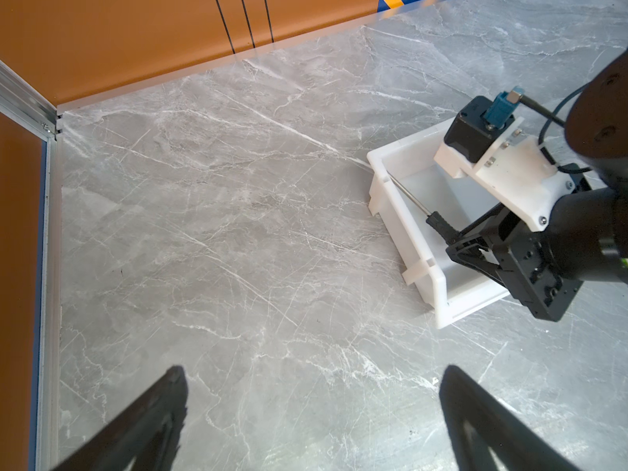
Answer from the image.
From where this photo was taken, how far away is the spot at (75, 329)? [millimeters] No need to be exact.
Approx. 322 mm
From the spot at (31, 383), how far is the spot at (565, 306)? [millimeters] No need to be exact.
Approx. 551 mm
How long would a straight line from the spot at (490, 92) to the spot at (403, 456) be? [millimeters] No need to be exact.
Approx. 459 mm
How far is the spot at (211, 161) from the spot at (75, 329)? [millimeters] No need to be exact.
Approx. 255 mm
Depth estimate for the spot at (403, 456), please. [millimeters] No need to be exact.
Approx. 260 mm
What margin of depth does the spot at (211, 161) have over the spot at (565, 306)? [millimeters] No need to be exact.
Approx. 193 mm
